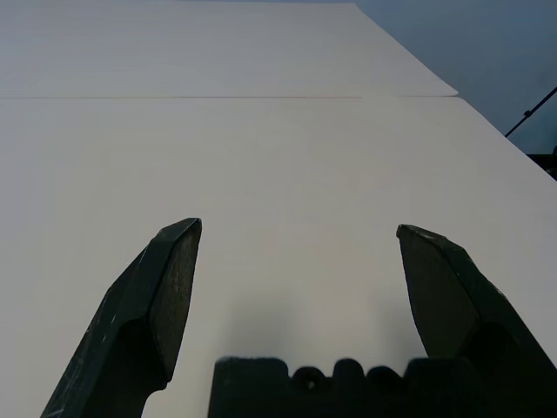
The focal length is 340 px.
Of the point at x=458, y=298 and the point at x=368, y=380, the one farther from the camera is the point at x=458, y=298.
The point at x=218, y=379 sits 0.06 meters from the camera.
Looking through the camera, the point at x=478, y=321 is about 0.08 meters away.
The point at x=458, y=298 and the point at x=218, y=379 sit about 0.06 meters from each other.
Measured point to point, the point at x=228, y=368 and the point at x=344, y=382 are 0.02 meters apart.
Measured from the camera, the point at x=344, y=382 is 0.06 meters away.
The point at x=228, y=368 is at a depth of 0.06 meters.
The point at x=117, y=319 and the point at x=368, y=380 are 0.05 meters apart.
